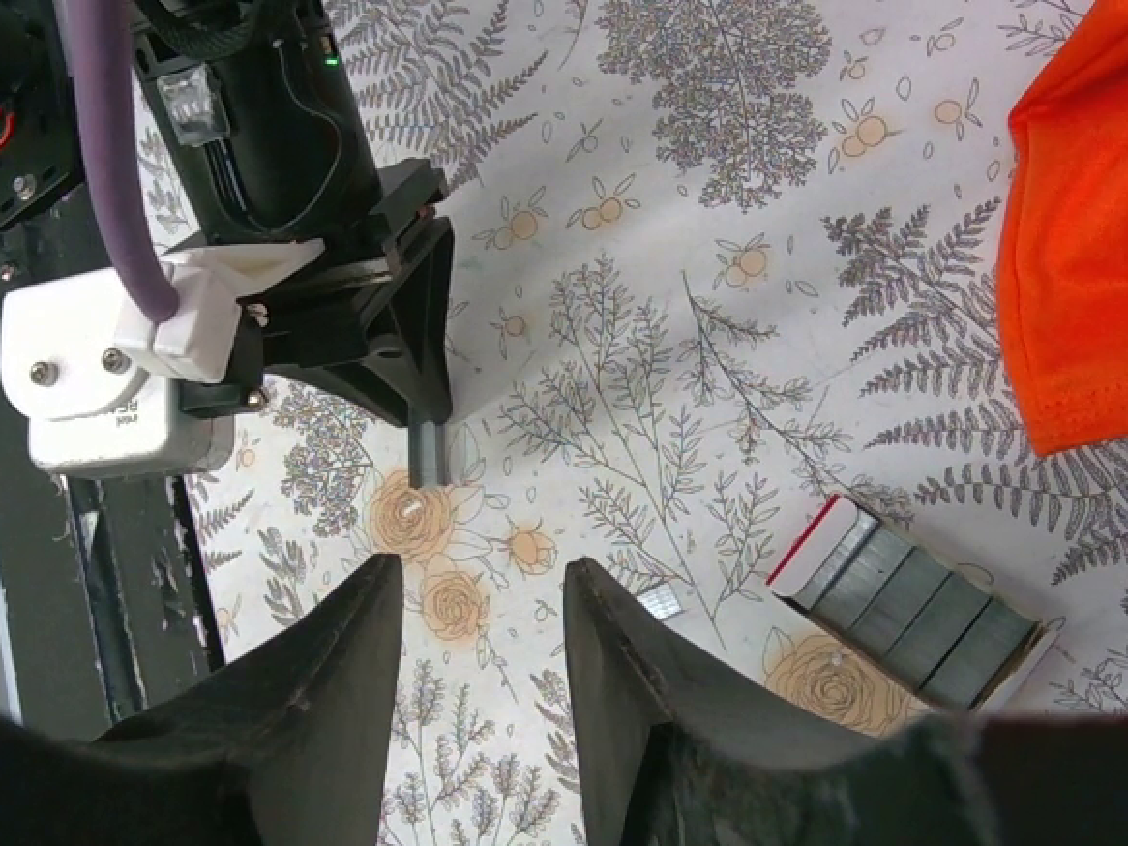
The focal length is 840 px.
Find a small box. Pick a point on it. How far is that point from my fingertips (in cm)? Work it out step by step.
Where the fingertips would meet: pixel (481, 577), depth ≈ 14.9 cm
Small box: pixel (867, 585), depth ≈ 26.8 cm
Forward = object depth − fingertip depth = 26.8 − 14.9 = 11.9 cm
Right of the fingertips ≈ 12.4 cm
Down from the fingertips ≈ 1.7 cm
Total distance = √(forward² + right² + down²) = √(11.9² + 12.4² + 1.7²) = 17.3 cm
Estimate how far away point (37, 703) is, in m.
0.410
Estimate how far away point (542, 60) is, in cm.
35.3
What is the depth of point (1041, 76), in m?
0.255
